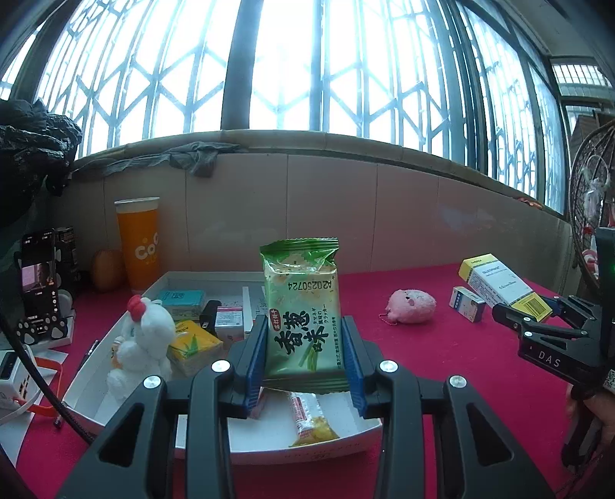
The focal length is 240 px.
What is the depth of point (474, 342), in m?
0.256
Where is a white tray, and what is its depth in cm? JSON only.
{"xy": [261, 440], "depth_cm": 14.4}
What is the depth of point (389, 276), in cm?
50.8
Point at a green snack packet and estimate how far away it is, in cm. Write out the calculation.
Pixel: (302, 291)
Edges: (268, 317), (340, 315)
Size in pixels = √((340 - 268)² + (317 - 315)²) = 72 px
Physical size ≈ 3.6 cm
Distance from the camera = focal length × physical size / size in pixels = 240 × 3.6 / 72 = 12.0 cm
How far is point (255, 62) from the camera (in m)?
0.437
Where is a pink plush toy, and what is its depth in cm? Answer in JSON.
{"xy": [408, 305], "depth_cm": 30.6}
